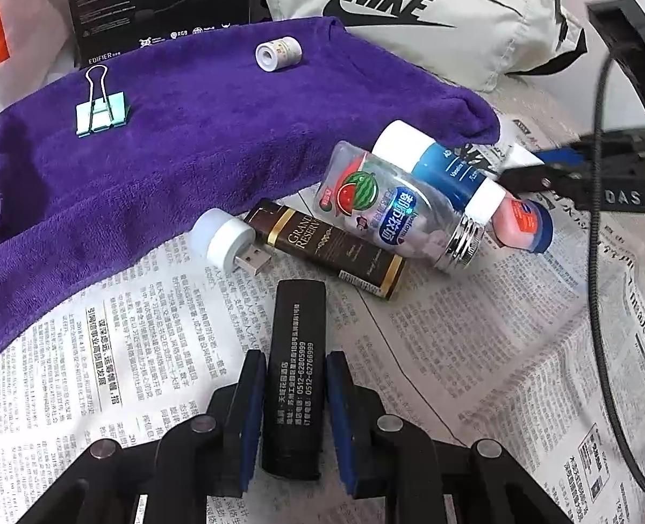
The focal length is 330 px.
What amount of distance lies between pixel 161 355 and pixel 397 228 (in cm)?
11.6

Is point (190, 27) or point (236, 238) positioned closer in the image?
point (236, 238)

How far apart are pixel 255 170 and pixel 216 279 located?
5.4 cm

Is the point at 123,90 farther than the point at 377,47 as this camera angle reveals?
No

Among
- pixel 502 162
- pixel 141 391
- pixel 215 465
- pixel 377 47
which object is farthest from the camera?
pixel 377 47

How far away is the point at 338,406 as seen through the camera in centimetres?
8.9

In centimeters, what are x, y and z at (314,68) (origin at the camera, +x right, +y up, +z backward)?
(-0.4, 18.3, -27.3)

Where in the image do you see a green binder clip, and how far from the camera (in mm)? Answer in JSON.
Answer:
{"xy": [102, 114], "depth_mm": 188}

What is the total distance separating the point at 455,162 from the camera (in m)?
0.161

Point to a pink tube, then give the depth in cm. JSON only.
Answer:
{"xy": [523, 222], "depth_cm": 16.8}

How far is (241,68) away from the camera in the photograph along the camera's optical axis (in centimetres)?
26.1

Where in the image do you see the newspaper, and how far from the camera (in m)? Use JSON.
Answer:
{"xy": [488, 361], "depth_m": 0.133}

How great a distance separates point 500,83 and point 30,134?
0.553 m

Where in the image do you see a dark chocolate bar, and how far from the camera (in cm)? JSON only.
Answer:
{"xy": [332, 249], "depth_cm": 14.7}

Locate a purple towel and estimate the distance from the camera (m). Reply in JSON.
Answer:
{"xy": [171, 173], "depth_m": 0.127}

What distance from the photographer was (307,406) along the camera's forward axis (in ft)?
0.342

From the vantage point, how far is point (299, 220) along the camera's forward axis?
15.4cm

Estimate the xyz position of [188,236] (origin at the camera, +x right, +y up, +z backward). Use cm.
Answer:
(-6.6, 1.3, -15.4)

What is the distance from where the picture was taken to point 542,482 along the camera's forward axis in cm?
9.5

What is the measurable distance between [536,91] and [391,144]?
0.448 meters

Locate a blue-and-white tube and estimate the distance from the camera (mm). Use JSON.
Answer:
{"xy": [439, 165], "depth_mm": 161}

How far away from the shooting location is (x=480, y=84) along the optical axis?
317mm

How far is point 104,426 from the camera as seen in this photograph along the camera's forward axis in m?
0.096
